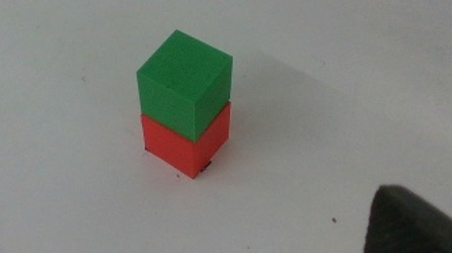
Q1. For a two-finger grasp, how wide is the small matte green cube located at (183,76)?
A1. approximately 69 mm

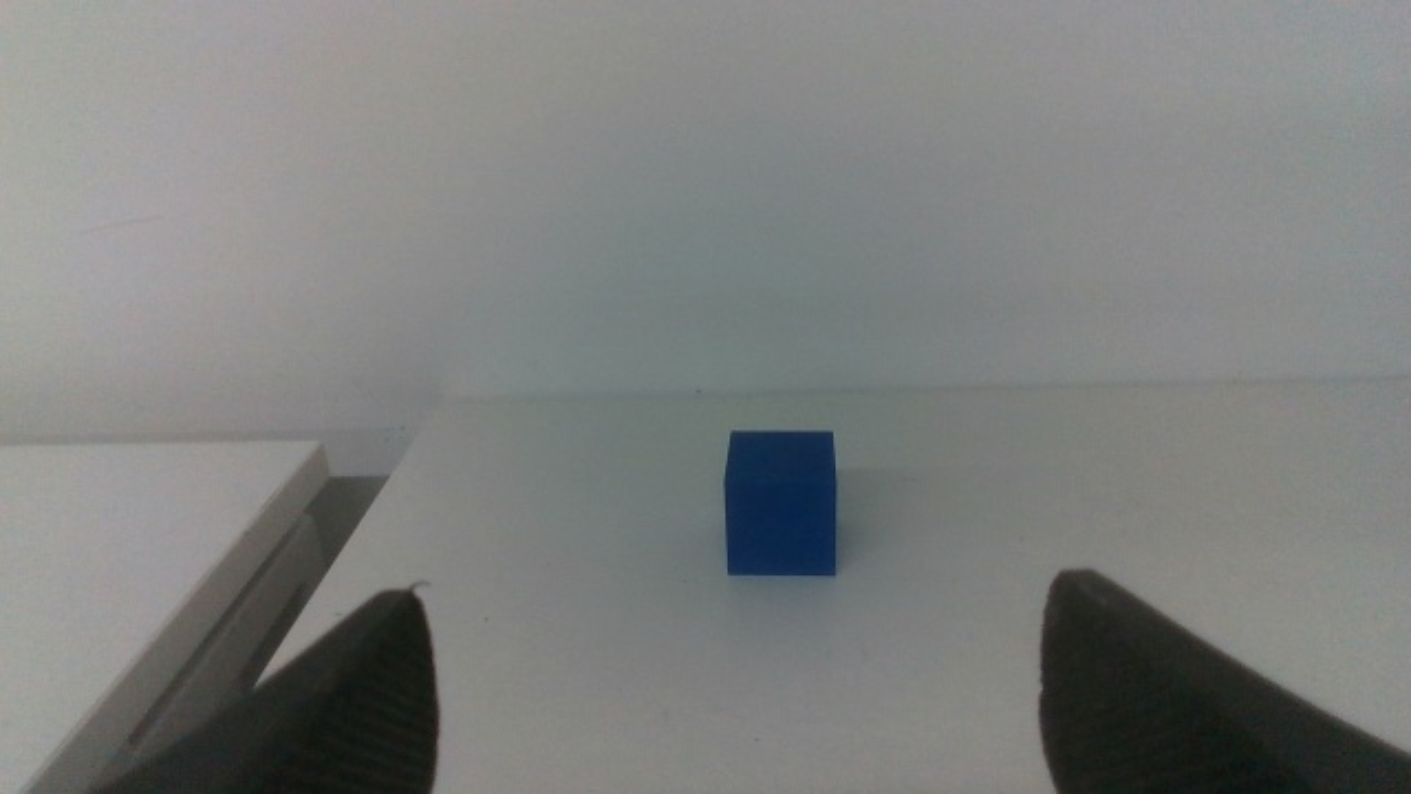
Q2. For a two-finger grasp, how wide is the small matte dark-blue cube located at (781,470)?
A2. approximately 47 mm

